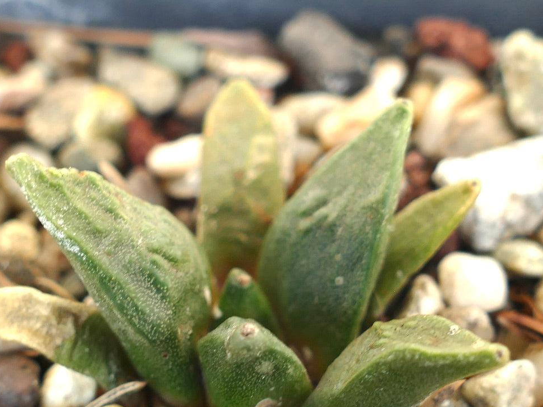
Could you tell me the width of the green leaf @ <334, 239>? I need it in centimetres.
~1.1 cm
